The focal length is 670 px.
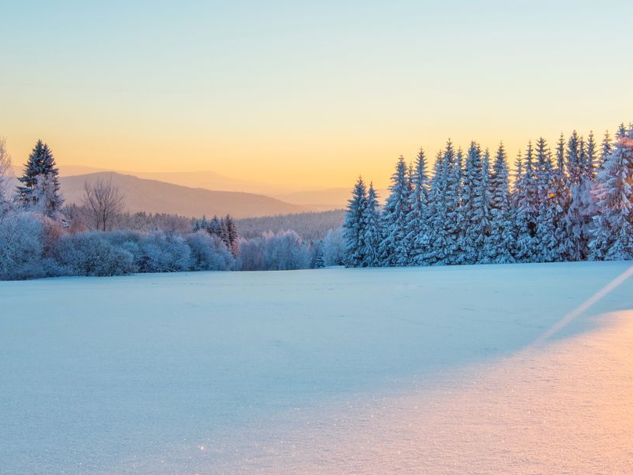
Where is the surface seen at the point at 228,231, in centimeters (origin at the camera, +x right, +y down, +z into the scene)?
(-907, -80, 7269)

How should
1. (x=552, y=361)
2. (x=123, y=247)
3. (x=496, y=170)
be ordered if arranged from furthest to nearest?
(x=496, y=170) > (x=123, y=247) > (x=552, y=361)

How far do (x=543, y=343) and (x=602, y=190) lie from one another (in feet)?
112

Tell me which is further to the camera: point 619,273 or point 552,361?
point 619,273

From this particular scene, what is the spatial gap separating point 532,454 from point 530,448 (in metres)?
0.11

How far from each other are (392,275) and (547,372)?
2018cm

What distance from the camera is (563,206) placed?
44.9 metres

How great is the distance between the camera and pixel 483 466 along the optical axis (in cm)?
388

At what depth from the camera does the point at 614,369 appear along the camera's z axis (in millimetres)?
6520

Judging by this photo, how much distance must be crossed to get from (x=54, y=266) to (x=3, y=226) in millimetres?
2814

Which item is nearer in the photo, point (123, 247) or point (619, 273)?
point (619, 273)

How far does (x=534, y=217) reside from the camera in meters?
46.0

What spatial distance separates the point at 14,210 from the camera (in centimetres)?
3346

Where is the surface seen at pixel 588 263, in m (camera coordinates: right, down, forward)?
(13.83, 1.29, 32.45)

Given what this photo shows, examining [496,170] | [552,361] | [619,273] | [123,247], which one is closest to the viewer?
[552,361]

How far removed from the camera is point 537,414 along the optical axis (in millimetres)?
4953

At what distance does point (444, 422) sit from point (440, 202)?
43.4 m

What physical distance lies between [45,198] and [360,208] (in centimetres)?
2151

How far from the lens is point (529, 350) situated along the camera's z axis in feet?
25.6

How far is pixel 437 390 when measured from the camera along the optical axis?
19.1 feet

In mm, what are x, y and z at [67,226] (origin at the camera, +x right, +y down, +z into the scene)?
(-13292, -687, 37902)

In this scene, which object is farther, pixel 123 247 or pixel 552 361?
pixel 123 247

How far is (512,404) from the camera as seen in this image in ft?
17.3
